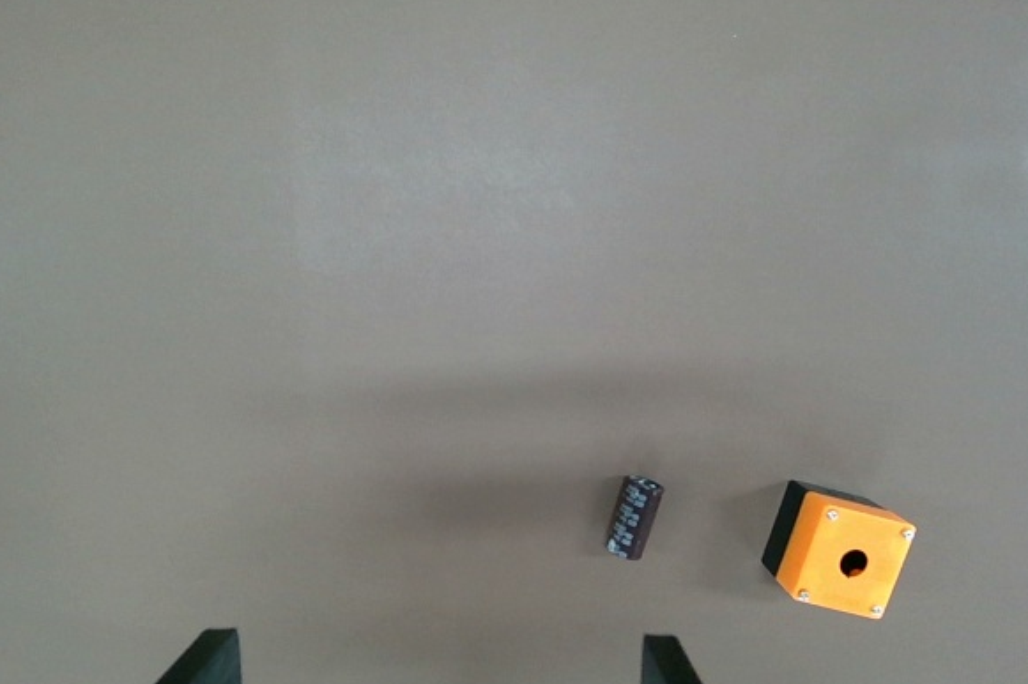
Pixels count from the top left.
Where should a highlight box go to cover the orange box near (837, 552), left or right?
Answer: right
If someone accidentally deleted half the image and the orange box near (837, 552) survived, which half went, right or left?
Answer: left
